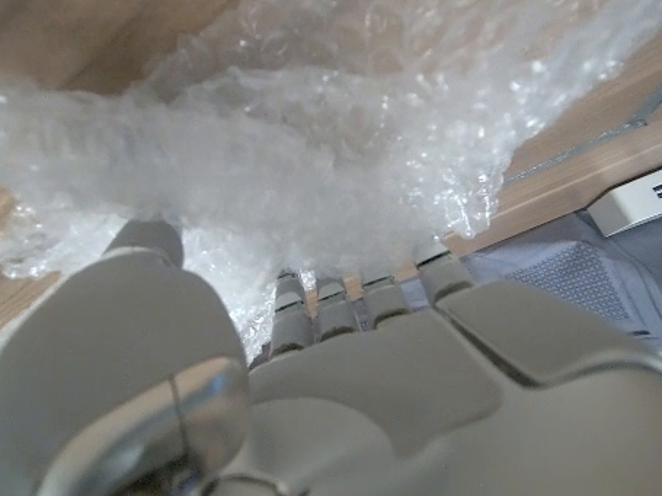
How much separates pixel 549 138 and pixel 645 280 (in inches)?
13.33

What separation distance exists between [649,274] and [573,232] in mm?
88

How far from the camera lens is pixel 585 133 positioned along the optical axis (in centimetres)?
25.2

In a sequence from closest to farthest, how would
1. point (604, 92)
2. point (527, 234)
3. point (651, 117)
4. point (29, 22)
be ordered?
point (29, 22), point (604, 92), point (651, 117), point (527, 234)

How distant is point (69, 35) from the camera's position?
72 millimetres

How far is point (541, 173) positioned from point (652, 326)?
305 millimetres

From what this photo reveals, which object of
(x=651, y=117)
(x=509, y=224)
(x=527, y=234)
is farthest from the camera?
(x=527, y=234)

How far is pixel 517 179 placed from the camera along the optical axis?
290 mm

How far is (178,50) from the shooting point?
0.275ft

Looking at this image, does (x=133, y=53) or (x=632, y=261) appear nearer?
(x=133, y=53)

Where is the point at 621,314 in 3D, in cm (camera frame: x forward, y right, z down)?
(46.8, 37.1, 8.1)

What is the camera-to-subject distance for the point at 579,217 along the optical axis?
1.656ft

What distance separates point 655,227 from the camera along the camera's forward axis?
0.48 m

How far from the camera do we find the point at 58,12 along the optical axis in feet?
0.22

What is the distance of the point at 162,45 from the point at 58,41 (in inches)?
0.93

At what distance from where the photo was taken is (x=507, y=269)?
0.53 m

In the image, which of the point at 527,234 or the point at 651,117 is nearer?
the point at 651,117

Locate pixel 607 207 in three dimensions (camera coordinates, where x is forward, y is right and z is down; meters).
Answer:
(0.459, 0.344, -0.046)

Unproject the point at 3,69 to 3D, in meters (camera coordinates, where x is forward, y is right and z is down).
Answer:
(0.071, -0.081, -0.041)

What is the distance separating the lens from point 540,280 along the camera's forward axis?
51.2 cm

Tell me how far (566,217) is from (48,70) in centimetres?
59.1

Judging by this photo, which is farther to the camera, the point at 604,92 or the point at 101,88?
the point at 604,92

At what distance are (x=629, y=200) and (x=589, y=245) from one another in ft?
0.23
